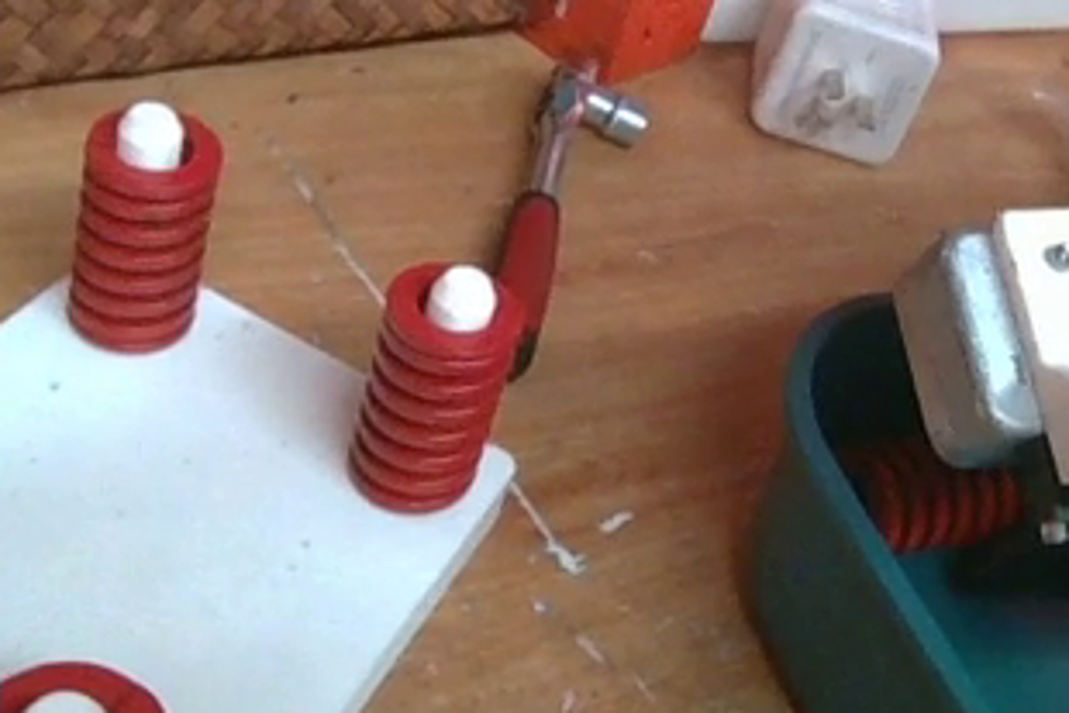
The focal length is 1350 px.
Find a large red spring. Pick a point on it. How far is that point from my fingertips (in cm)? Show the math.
Where the fingertips would meet: at (623, 640), depth: about 9.5 cm
Large red spring: at (432, 394), depth: about 28.1 cm
Ahead = object depth - fingertip depth = 28.1 - 9.5 = 18.6 cm
Right of the fingertips: about -3.8 cm
Down from the fingertips: about 1.4 cm
Total distance = sqrt(ahead^2 + right^2 + down^2) = sqrt(18.6^2 + (-3.8)^2 + 1.4^2) = 19.0 cm
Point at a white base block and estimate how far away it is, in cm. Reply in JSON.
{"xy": [156, 514], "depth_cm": 28.3}
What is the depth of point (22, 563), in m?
0.266
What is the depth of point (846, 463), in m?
0.338
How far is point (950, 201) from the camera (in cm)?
51.0
